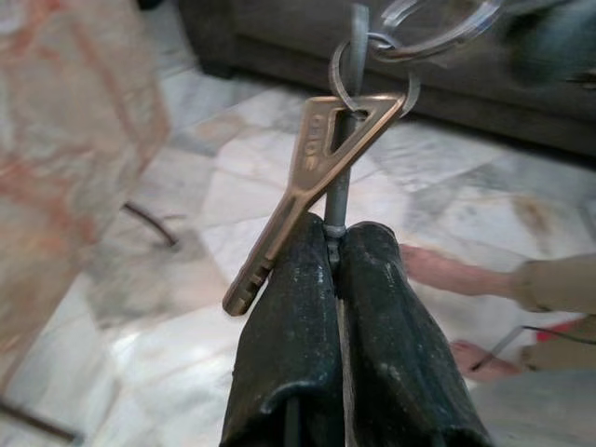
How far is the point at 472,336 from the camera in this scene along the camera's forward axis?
0.959m

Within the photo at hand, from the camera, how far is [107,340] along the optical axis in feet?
2.884

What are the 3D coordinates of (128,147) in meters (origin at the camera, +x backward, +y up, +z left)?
(-0.796, 0.161, 0.367)

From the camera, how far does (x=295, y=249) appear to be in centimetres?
8.2

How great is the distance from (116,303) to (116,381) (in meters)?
0.187

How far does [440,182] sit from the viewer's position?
4.112 feet

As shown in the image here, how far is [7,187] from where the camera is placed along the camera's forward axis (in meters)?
0.537

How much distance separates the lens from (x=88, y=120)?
26.31 inches

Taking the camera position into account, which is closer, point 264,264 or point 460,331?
point 264,264

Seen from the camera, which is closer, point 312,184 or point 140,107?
point 312,184

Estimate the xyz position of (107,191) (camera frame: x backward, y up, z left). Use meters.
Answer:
(-0.758, 0.065, 0.390)

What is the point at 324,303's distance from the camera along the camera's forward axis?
0.212ft

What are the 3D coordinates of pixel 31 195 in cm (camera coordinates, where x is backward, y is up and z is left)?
(-57.9, 4.4, 41.6)

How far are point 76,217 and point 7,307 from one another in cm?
18.2

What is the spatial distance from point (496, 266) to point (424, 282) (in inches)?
12.30

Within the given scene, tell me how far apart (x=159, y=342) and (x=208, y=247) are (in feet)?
0.895

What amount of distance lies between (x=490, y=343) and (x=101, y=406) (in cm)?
92.0

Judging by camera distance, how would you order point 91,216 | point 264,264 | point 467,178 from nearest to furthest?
point 264,264
point 91,216
point 467,178

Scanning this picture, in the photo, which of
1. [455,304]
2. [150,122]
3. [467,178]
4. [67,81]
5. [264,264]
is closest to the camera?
[264,264]

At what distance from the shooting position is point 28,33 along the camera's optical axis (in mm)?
525

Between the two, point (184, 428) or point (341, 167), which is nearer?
point (341, 167)

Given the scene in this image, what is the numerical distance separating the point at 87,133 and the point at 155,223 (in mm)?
311

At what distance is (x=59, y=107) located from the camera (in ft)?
1.964
